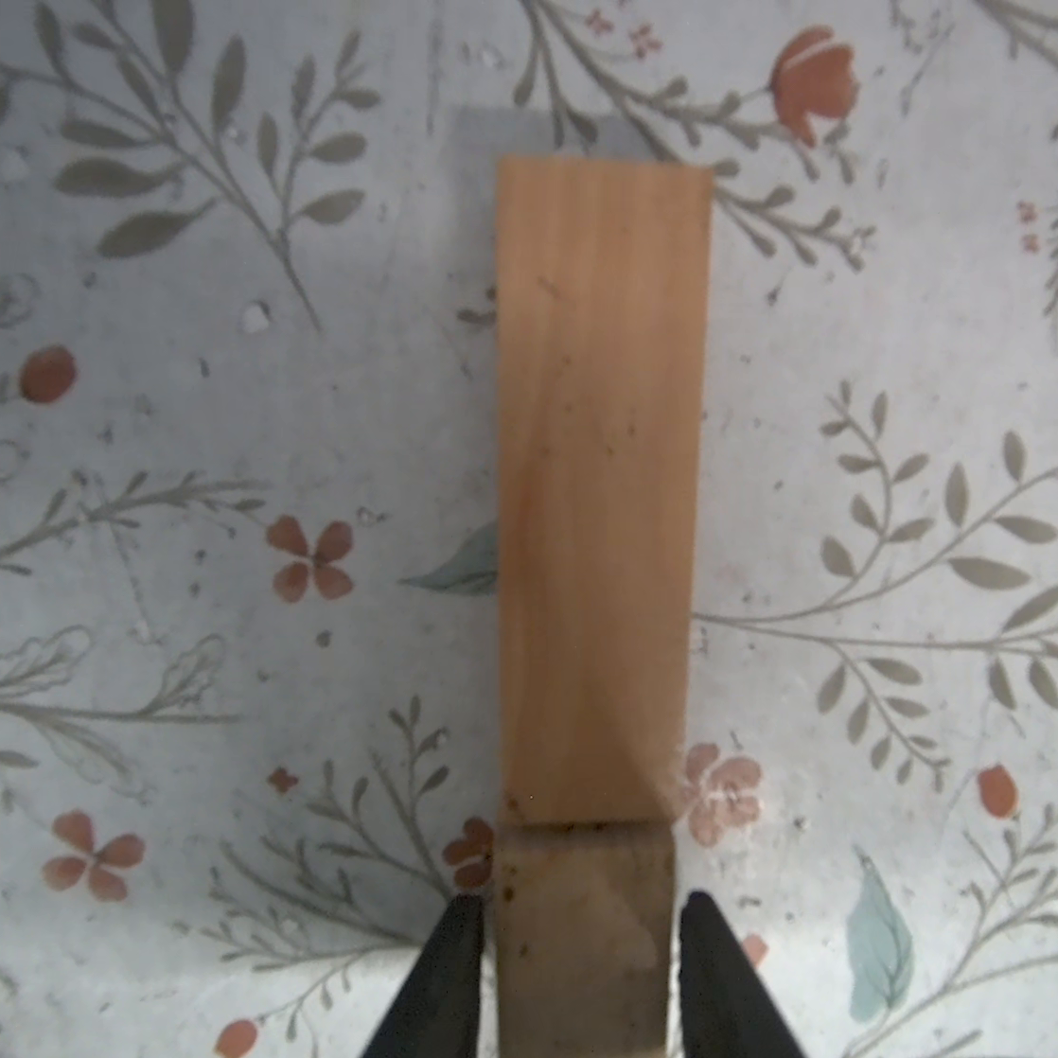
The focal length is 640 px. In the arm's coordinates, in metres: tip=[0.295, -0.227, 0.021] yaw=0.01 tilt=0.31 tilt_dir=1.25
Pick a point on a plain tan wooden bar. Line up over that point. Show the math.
Plain tan wooden bar: at (583, 992)
Where the gripper would land: (576, 925)
Offset right in the image ≈ 0.000 m
Offset up in the image ≈ -0.001 m
Image right, in the arm's axes = (cos(yaw), sin(yaw)) = (cos(0.01), sin(0.01)) = (1.000, 0.010)
Image up, in the arm's axes = (-sin(yaw), cos(yaw)) = (-0.010, 1.000)
Move = offset right × image right + offset up × image up = 0.000 × (1.000, 0.010) + (-0.001) × (-0.010, 1.000) = (0.000, -0.001) m
Goal = tip + move = (0.295, -0.227) + (0.000, -0.001) = (0.295, -0.228) m
Distance to move = √(0.000² + (-0.001)²) = 0.001 m
Lined up before moving (within 0.02 m)? 0.001 < 0.02, so yes
